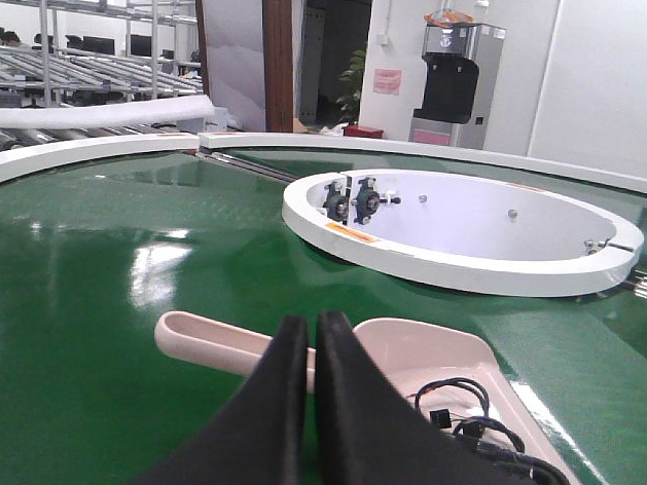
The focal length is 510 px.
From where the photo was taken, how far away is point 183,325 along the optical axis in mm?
320

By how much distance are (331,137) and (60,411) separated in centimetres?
143.5

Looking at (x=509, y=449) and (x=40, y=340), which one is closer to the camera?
(x=509, y=449)

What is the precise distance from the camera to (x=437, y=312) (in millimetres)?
573

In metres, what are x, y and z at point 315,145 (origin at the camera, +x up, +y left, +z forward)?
(0.315, 0.028, 1.628)

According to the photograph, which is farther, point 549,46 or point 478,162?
point 549,46

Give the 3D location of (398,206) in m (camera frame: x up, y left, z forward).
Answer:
(0.084, -0.170, 1.161)

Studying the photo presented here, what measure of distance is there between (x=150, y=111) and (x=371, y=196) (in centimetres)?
97.4

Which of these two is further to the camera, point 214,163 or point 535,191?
point 214,163

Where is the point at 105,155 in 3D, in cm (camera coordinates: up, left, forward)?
(19.8, 49.5, 113.9)

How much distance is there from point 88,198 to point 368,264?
499mm

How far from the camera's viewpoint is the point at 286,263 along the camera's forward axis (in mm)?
663

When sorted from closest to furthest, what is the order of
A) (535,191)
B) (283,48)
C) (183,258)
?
(183,258), (535,191), (283,48)

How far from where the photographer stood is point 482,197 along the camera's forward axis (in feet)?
3.781

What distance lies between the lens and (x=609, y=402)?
448 mm

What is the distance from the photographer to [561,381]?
471mm

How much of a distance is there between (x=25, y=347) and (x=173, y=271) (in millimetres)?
197

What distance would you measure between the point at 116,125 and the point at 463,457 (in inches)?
69.04

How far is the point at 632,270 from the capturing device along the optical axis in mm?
775

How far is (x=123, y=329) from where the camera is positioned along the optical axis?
47.2cm

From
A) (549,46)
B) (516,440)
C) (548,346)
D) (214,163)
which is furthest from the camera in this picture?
(549,46)

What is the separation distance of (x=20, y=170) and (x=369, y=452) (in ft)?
3.396

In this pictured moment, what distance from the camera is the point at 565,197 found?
3.407 ft
